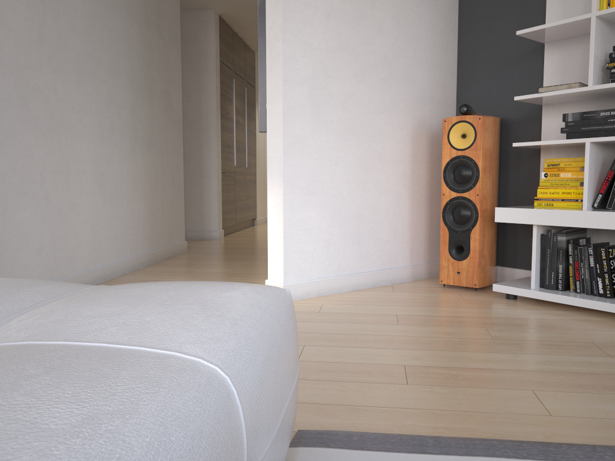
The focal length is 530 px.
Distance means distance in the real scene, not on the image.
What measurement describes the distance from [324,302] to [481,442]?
1593 millimetres

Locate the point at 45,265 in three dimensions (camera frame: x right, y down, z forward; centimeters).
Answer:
(-140, 19, 284)

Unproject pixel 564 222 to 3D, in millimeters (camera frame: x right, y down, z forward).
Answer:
(1250, -36, 2587)

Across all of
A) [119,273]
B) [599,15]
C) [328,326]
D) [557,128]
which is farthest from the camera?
[119,273]

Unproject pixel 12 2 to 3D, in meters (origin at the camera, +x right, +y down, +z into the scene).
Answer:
(-1.42, -1.10, 2.56)

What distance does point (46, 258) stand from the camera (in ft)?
9.34

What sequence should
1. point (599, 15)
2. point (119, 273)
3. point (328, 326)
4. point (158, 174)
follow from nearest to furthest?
point (328, 326) < point (599, 15) < point (119, 273) < point (158, 174)

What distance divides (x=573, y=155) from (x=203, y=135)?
3969 mm

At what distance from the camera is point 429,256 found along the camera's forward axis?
3.54 m

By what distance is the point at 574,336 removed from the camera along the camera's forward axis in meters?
2.20

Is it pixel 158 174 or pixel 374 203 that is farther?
pixel 158 174

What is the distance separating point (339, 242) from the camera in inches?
120

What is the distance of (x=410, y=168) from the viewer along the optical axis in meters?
3.37

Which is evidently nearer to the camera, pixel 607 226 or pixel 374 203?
pixel 607 226

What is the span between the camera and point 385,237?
3280 millimetres

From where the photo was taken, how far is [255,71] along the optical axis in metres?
7.69

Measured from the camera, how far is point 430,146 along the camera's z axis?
11.4 ft

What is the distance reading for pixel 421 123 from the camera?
11.2 feet

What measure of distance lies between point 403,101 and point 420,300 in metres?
1.25

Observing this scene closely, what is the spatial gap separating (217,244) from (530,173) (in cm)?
325

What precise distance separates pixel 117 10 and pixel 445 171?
7.96ft

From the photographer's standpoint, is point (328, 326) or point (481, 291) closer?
point (328, 326)

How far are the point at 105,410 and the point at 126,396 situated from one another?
4 centimetres
